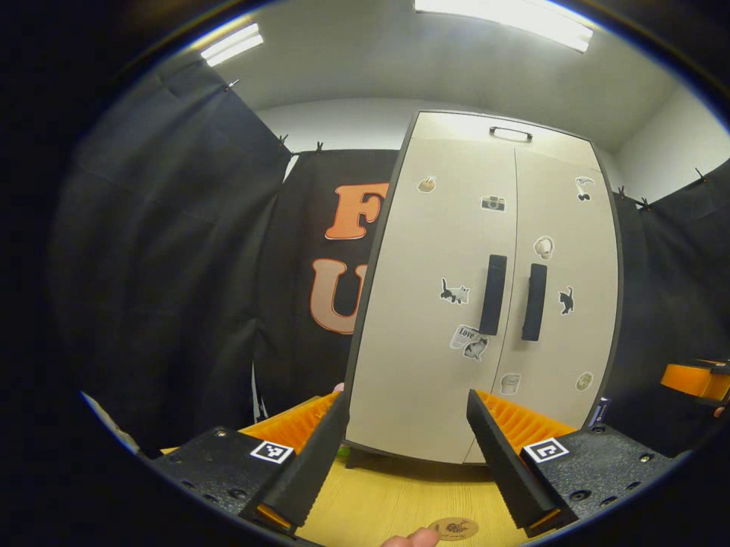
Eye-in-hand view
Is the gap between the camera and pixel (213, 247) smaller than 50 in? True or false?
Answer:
true
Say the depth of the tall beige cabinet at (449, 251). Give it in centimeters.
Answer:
41.4 cm
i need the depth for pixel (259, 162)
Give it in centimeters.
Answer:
92.6 cm
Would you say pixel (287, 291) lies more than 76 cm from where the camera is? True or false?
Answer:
true
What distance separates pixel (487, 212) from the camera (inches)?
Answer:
16.0 in
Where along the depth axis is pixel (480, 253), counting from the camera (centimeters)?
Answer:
39.6 cm
